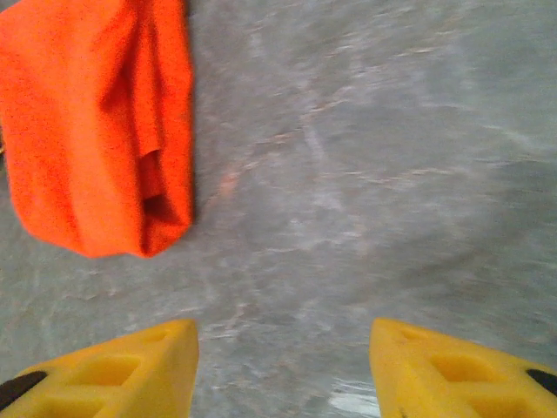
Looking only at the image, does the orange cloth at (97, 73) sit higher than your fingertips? yes
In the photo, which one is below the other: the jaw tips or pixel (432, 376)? pixel (432, 376)
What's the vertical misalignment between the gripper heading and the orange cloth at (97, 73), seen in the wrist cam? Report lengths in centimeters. 5.7 up
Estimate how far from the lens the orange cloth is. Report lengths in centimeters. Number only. 18.6
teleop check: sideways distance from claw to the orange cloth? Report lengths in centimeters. 10.2 to the left
